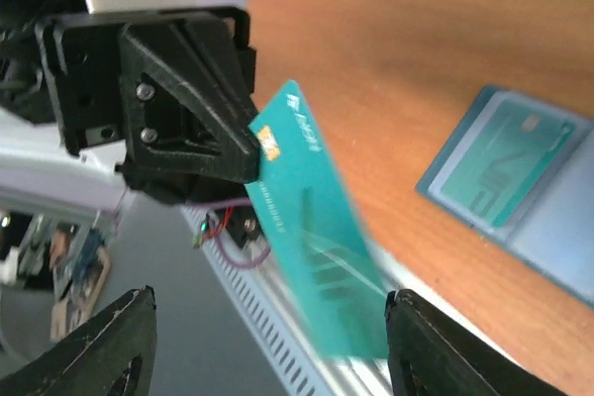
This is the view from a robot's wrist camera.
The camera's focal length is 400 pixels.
remaining TCP advance to the teal card near (307, 216)?
Options: 0.011 metres | 0.006 metres | 0.035 metres | 0.019 metres
Answer: 0.035 metres
Does the teal card near (307, 216) lie on the left-hand or right-hand side of the gripper?
Options: left | right
Answer: right
How big a vertical shift, in the gripper frame, aims the gripper at the teal card near (307, 216)? (Unit: m)
Answer: up 0.004 metres
